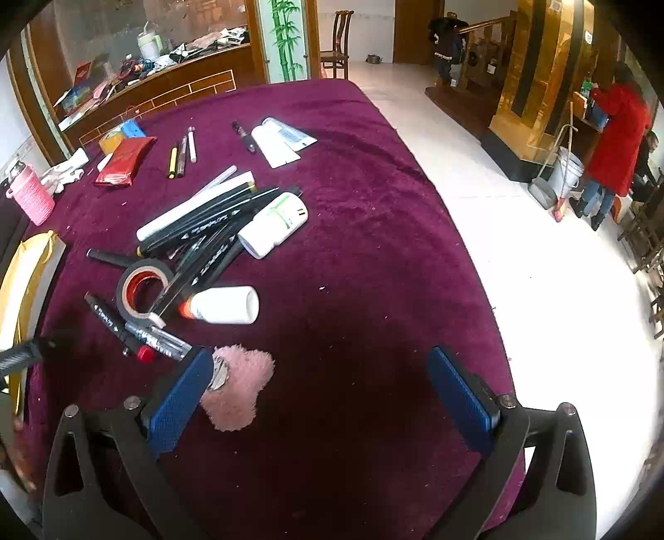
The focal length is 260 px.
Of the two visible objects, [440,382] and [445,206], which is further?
[445,206]

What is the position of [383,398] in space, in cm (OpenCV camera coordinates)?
(4.3, 8.3, 15.3)

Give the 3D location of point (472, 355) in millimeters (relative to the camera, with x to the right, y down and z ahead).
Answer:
(115, 62, 159)

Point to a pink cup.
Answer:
(31,195)

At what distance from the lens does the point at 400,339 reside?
173 mm

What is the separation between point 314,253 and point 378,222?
6.7 cm

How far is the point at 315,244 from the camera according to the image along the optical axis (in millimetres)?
224

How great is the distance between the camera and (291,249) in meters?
0.22

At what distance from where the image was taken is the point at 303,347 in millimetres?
176

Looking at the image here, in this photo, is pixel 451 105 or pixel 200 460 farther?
pixel 451 105

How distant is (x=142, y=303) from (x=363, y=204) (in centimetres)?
23.9

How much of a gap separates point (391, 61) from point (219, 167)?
4.71 meters

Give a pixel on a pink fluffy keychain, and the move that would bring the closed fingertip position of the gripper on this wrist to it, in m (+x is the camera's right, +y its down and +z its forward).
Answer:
[239, 391], offset (-0.057, 0.046, 0.030)

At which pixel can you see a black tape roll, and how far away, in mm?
[141,291], 209 mm

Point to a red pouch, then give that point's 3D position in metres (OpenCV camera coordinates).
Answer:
(125, 160), at (-0.345, -0.200, 0.324)

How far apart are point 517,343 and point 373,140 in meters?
1.08

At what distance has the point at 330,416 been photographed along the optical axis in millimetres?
149

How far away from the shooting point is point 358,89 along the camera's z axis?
1.511 ft

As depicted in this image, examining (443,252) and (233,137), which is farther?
(233,137)

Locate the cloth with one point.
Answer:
(353, 208)

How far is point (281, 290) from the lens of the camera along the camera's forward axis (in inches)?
7.93

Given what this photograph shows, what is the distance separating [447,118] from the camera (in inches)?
74.59
